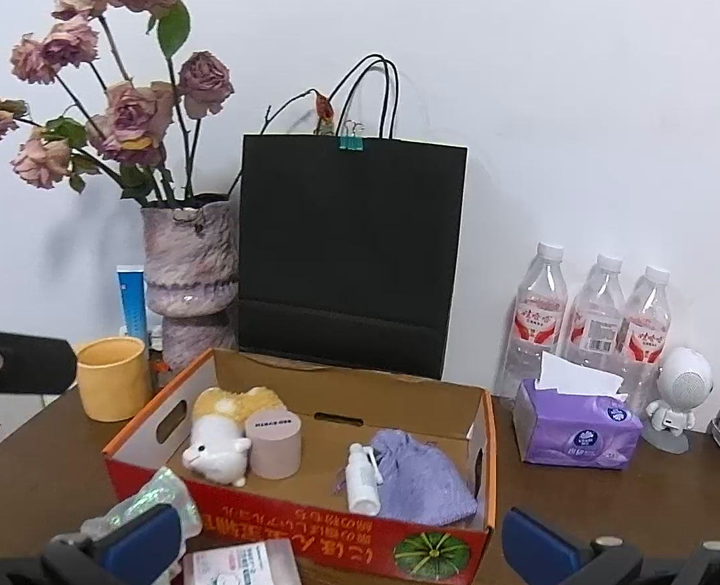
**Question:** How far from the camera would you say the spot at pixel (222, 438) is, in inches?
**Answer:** 17.4 inches

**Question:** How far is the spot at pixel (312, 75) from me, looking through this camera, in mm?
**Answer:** 613 millimeters

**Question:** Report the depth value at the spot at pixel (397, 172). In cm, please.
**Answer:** 50.8 centimeters

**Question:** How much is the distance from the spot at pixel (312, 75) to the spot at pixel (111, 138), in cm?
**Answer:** 27.3 centimeters

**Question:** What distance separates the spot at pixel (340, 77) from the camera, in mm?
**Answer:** 605 millimeters

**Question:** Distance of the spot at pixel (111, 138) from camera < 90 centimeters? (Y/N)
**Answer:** Y

